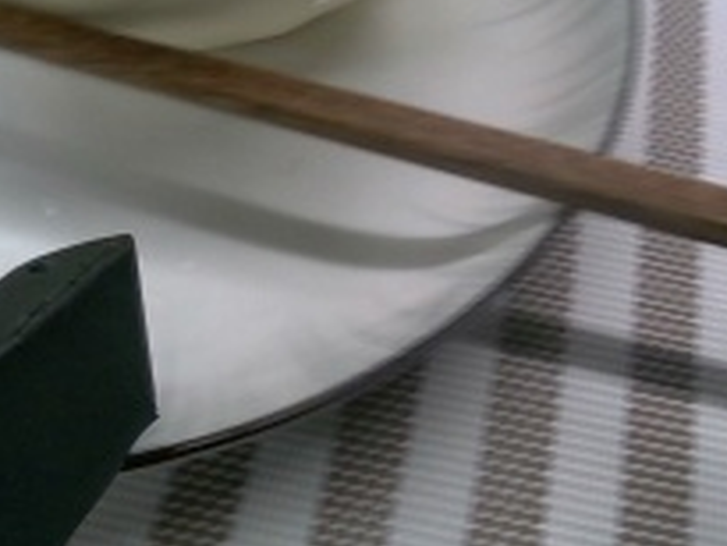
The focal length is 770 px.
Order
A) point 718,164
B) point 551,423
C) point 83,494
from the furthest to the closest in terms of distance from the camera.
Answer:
point 718,164, point 551,423, point 83,494

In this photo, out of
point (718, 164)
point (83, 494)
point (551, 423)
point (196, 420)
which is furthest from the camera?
point (718, 164)

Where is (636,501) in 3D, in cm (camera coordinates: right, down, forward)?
(4.3, 3.6, 11.8)

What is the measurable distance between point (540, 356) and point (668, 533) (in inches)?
1.32

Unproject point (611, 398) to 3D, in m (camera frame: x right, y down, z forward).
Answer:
(0.041, 0.021, 0.126)

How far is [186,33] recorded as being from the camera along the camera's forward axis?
12.2 centimetres

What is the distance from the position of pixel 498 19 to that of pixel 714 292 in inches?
2.66

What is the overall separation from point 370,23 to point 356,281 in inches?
2.32

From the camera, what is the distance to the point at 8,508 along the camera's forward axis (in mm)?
69

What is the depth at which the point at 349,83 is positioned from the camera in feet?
0.48

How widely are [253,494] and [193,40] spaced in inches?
2.79

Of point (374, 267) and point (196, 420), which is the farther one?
point (374, 267)

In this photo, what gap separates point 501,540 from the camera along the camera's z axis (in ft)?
0.38

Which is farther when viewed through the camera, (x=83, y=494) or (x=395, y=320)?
(x=395, y=320)

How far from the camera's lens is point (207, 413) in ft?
0.34

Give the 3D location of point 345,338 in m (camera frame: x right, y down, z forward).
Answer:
(-0.002, 0.009, 0.113)

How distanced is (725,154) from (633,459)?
0.219 feet

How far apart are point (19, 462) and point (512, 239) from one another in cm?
6.1

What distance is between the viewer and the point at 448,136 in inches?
3.72

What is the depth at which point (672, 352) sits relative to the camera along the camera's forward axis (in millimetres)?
129

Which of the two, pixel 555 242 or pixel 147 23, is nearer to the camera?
pixel 147 23

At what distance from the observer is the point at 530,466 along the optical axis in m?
0.12

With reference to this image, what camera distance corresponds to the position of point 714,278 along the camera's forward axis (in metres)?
0.14
